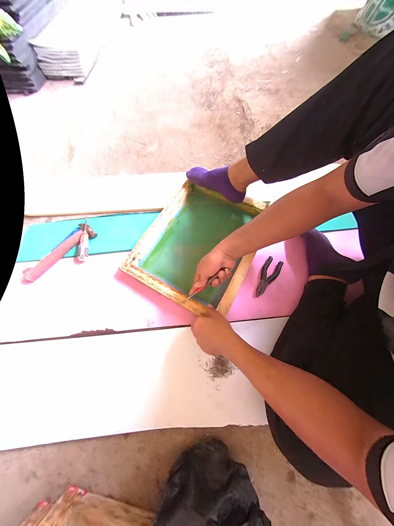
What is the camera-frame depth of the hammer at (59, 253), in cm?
60.1
